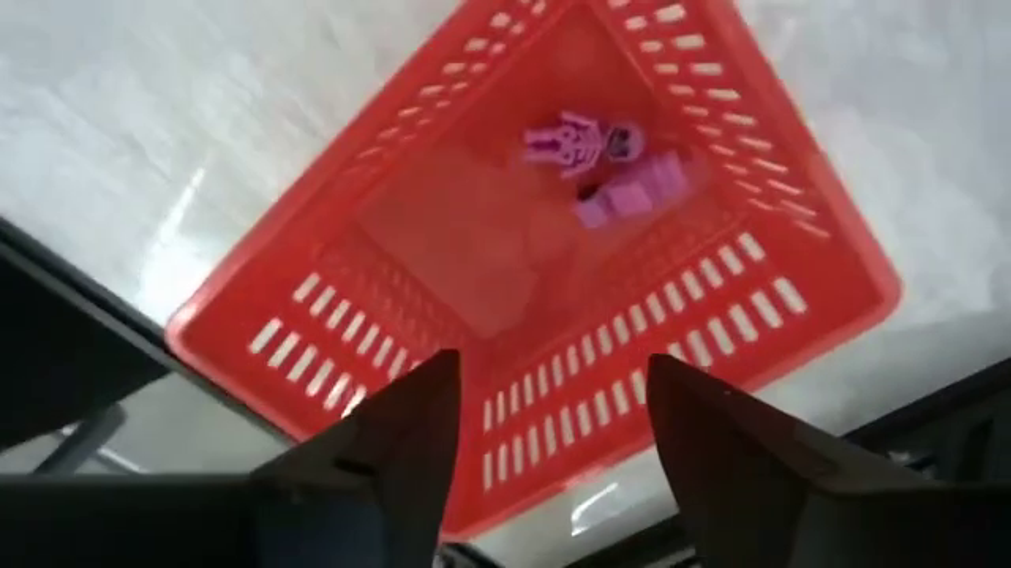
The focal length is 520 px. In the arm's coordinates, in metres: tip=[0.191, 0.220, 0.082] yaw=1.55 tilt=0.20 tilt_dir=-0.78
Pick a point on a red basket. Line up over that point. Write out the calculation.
Red basket: at (522, 284)
Where the gripper would land: (569, 246)
Error right in the picture ~ -0.015 m
Error up in the picture ~ -0.015 m
Picture right, in the arm's axes = (cos(yaw), sin(yaw)) = (cos(1.55), sin(1.55)) = (0.021, 1.000)
Picture up, in the arm's axes = (-sin(yaw), cos(yaw)) = (-1.000, 0.021)
Move = error right * picture right + error up * picture up = -0.015 * (0.021, 1.000) + (-0.015) * (-1.000, 0.021) = (0.015, -0.015) m
Target = tip + move = (0.191, 0.220) + (0.015, -0.015) = (0.206, 0.205) m
Distance to move = sqrt(0.015**2 + (-0.015)**2) = 0.021 m
Lined up before the move (within 0.02 m)? 0.021 >= 0.02, so no
